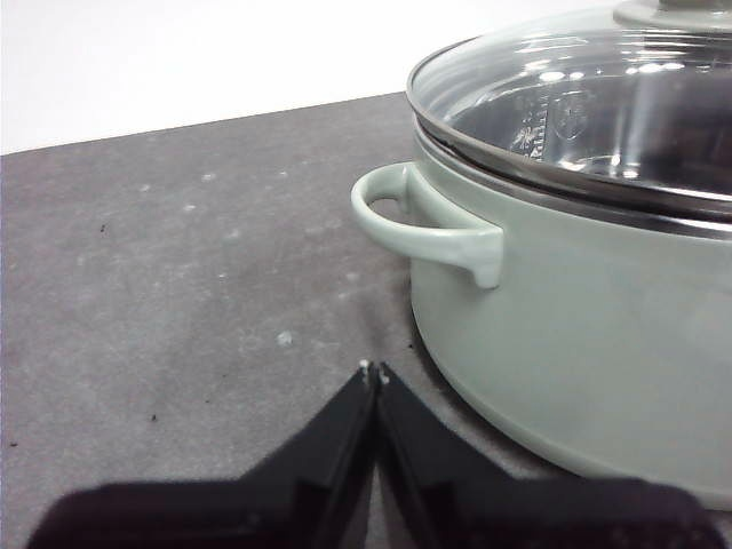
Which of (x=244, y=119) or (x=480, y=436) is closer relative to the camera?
(x=480, y=436)

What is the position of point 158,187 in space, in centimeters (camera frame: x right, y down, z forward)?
(-22.6, -9.2, 54.6)

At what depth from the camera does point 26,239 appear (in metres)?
0.473

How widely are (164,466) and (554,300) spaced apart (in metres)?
0.204

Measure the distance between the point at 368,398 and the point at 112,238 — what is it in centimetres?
42.4

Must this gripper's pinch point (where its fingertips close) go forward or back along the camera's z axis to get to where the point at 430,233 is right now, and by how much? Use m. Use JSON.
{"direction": "forward", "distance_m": 0.059}

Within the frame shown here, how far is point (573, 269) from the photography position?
17.3 cm

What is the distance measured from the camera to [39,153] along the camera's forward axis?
2.208ft

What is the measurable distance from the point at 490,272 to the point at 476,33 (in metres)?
0.659

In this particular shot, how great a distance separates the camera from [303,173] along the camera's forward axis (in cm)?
54.2

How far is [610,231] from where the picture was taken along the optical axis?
159mm

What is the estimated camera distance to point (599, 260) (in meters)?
0.166

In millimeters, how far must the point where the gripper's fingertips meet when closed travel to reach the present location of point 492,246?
80

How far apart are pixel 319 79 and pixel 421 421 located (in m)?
0.715

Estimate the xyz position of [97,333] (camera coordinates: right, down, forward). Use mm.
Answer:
(-186, 39, 350)

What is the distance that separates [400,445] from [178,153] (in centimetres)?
60.9

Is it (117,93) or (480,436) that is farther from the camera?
(117,93)

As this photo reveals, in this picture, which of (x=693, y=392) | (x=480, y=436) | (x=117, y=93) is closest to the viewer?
(x=693, y=392)

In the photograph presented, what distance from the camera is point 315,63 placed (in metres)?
0.725

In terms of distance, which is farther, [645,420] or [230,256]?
[230,256]

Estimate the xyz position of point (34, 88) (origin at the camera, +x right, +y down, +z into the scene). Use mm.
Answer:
(-428, -235, 656)

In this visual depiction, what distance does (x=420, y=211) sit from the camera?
0.753ft

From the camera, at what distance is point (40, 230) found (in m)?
0.487

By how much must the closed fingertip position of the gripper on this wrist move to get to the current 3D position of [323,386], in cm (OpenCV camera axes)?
(-2.9, 3.6, 16.2)

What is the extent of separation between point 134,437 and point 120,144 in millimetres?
511

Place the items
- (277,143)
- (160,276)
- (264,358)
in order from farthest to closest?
(277,143), (160,276), (264,358)

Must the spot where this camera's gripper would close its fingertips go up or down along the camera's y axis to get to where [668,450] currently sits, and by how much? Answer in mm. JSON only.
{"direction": "down", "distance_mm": 37}
